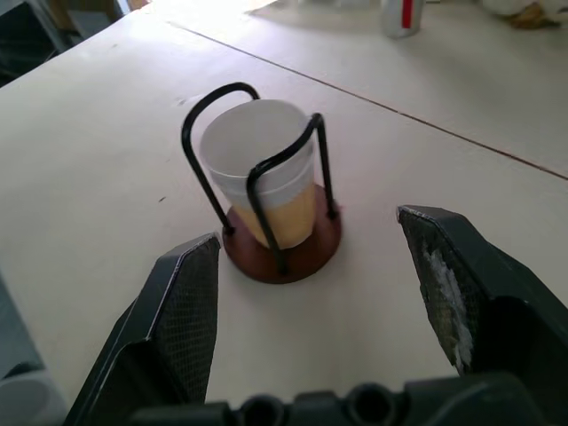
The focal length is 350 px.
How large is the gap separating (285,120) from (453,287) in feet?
0.569

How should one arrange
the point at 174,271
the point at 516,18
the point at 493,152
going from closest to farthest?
the point at 174,271
the point at 493,152
the point at 516,18

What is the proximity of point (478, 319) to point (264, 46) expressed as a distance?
1.587 feet

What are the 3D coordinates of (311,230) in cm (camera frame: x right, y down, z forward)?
(2.5, 1.4, 27.4)

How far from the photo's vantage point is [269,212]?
0.736 feet

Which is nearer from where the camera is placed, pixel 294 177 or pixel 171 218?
pixel 294 177

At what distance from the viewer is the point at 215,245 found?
4.02 inches

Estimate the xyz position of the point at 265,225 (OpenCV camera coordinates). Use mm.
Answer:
(-9, 8, 225)

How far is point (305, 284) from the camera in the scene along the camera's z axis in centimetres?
25.4

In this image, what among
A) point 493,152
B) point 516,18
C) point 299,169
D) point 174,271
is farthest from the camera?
point 516,18

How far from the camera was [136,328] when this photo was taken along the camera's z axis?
0.062m

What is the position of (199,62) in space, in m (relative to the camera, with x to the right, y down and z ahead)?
(-0.110, -0.206, 0.478)

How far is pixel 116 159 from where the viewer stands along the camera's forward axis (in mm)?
369

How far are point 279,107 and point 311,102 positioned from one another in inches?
6.99

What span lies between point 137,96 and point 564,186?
1.508 feet

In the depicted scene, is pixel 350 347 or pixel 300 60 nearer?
pixel 350 347

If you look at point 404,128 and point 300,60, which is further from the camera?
point 300,60

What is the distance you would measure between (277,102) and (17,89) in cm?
48.3

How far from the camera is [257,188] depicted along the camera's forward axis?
20.1cm

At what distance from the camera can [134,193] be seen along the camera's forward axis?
334mm

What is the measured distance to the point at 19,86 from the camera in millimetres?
505

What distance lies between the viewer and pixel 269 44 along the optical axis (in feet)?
1.562

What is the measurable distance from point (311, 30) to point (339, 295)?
39.0cm
